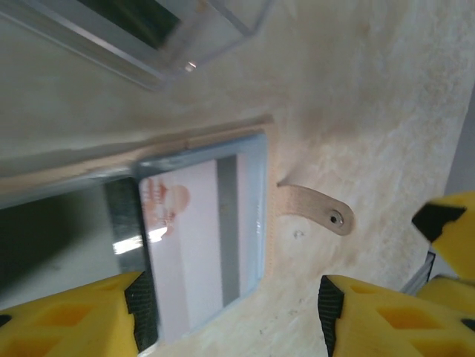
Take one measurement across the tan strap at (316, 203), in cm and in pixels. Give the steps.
True size ≈ 1.9 cm
Opposite edges: (311, 219), (320, 192)
Size in the image = sqrt((320 - 311)^2 + (219 - 192)^2) = 28 px
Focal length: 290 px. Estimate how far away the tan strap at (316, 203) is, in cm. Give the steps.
Distance = focal length * true size / size in the image = 290 * 1.9 / 28 = 19.7 cm
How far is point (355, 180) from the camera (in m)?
0.258
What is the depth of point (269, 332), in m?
0.226
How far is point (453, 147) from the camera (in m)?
0.470
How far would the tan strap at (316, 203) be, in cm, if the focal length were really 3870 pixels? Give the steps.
Distance = focal length * true size / size in the image = 3870 * 1.9 / 28 = 262.6 cm
